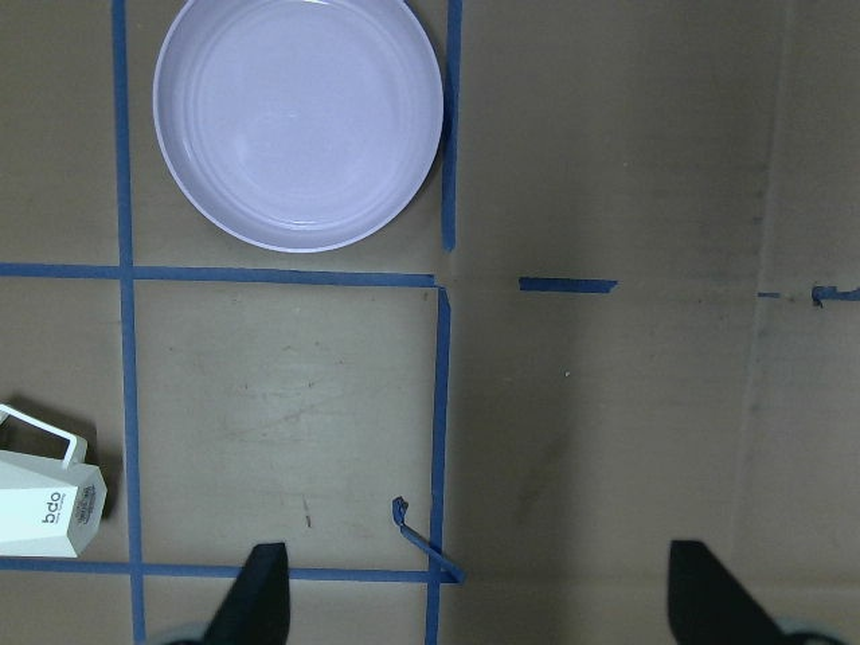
With 50 cm more along my pointing direction, would I still be short of the cup at column 40, row 504?
no

hmm, the cup at column 40, row 504... left of my hand or right? Tell me briefly.
Looks like left.

